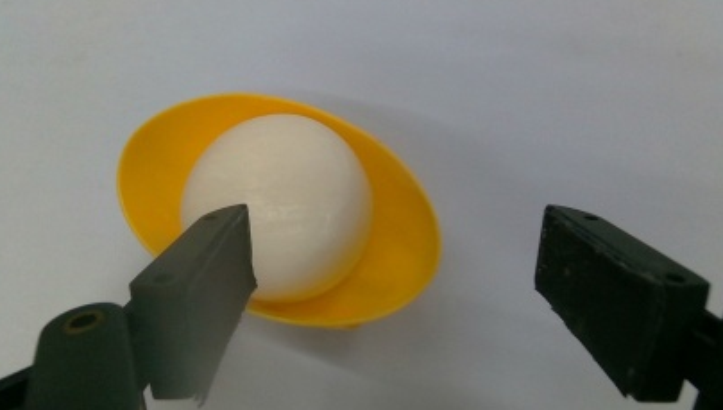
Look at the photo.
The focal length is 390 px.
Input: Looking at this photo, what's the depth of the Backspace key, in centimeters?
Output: This photo doesn't show any Backspace key.
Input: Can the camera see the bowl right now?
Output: Yep
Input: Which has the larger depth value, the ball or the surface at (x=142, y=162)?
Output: The surface at (x=142, y=162)
